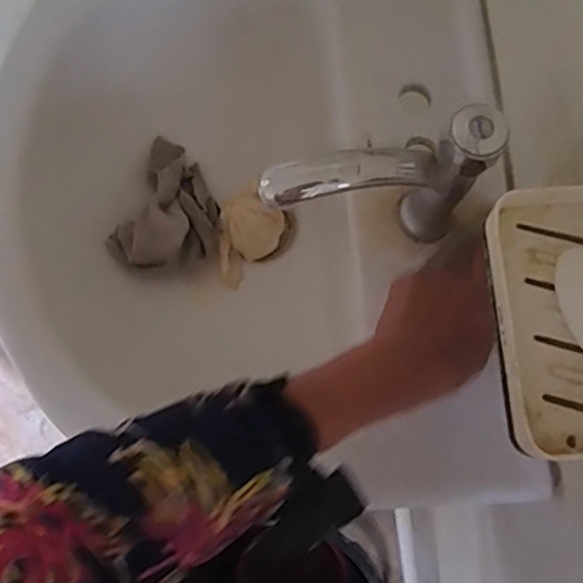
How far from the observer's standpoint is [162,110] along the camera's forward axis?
669 mm

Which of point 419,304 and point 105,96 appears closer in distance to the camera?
point 419,304

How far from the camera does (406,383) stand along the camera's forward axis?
407 mm

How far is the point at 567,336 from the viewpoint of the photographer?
1.076 feet

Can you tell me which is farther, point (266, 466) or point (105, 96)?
point (105, 96)

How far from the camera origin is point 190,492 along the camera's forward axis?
32.8 centimetres

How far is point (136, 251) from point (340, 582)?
0.584 m

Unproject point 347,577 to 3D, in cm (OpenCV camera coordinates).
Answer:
(7.9, 40.4, 91.4)

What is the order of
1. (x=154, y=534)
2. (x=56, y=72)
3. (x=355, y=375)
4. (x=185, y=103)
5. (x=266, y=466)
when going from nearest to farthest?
1. (x=154, y=534)
2. (x=266, y=466)
3. (x=355, y=375)
4. (x=56, y=72)
5. (x=185, y=103)

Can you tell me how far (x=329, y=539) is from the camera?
95.0 cm

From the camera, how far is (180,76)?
66.6 cm

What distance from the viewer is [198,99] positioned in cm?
68.3

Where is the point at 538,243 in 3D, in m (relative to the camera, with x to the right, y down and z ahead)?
(0.128, -0.025, 0.340)

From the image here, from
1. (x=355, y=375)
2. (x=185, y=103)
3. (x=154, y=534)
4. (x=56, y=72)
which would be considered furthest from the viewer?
(x=185, y=103)

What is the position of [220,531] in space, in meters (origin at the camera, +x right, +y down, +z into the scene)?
(-0.038, 0.130, 0.348)

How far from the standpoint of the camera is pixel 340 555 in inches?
36.71

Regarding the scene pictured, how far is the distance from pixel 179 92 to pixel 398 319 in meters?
0.377

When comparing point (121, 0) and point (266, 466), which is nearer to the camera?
point (266, 466)

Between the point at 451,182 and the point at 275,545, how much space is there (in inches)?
28.36

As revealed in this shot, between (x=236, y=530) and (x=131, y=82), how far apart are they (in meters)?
0.461

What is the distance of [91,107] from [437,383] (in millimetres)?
424

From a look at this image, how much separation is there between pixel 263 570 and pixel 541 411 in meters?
0.765

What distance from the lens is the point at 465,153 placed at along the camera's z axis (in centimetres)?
39.6
